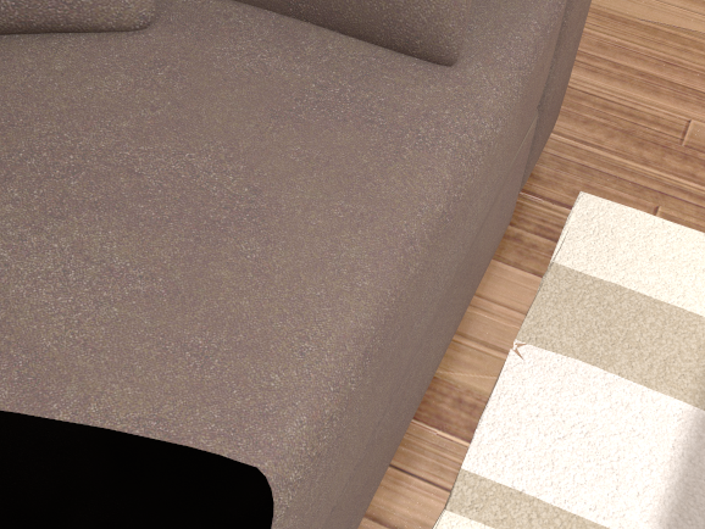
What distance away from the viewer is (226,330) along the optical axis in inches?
37.2

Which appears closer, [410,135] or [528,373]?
[410,135]

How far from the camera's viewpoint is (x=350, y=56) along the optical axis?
46.9 inches

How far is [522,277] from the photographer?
68.7 inches

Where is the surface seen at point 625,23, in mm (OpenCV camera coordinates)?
(564, -498, 2216)

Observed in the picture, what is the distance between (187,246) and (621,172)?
1.13 metres

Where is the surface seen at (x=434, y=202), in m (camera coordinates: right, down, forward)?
(0.08, -0.06, 1.09)

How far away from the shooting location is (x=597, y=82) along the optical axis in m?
2.09

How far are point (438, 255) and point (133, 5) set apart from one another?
42 centimetres

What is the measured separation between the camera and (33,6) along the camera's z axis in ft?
3.64

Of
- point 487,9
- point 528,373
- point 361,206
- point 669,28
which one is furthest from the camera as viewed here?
point 669,28

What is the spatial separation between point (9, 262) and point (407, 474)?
72 cm

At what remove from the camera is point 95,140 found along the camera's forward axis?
1.06 meters

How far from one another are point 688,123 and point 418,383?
0.92 meters

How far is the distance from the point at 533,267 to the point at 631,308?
0.17 m

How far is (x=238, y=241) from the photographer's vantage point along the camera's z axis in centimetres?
101

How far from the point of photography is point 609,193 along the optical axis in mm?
1886

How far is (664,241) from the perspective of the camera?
181cm

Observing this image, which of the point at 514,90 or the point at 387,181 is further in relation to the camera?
the point at 514,90

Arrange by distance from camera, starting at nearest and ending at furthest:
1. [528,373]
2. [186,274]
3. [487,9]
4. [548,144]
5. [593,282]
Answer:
[186,274] < [487,9] < [528,373] < [593,282] < [548,144]

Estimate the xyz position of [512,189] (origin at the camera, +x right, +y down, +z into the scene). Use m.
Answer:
(0.24, -0.11, 1.60)

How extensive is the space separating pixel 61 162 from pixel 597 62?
136 centimetres

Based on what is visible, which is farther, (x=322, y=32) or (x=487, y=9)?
(x=487, y=9)
